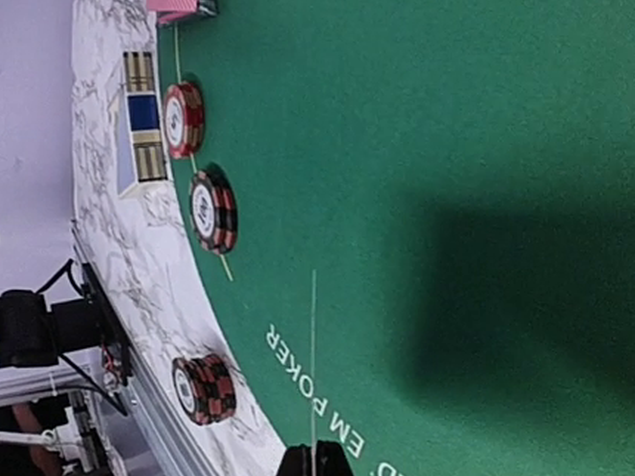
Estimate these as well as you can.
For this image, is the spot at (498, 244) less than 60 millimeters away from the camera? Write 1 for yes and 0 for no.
0
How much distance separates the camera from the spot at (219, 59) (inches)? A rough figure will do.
About 9 inches.
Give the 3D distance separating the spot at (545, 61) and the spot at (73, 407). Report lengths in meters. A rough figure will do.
Roughly 1.54 meters.
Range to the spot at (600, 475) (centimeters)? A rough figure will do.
Looks like 10 centimeters.
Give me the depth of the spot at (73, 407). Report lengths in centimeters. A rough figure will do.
Looks like 132 centimeters.
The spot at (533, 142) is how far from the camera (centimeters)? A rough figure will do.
Roughly 11 centimeters from the viewpoint.
